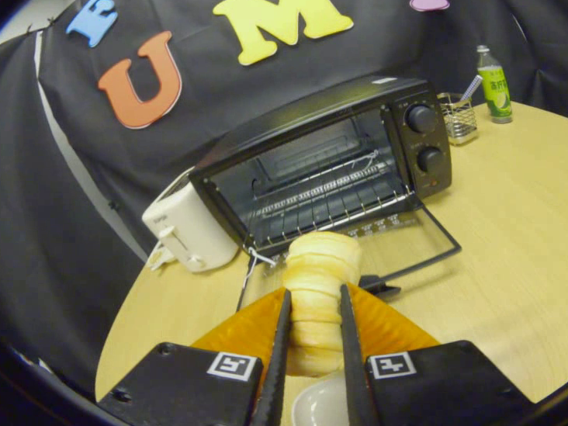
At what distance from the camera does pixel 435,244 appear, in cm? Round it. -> Approx. 26 centimeters
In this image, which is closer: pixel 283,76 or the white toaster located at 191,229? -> The white toaster located at 191,229
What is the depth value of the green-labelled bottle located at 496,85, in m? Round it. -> Approx. 0.31 meters
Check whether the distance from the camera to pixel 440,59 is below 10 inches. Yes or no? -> No
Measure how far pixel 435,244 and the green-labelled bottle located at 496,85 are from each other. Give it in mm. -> Approx. 425 millimeters
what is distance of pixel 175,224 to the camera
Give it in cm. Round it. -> Approx. 38 centimeters
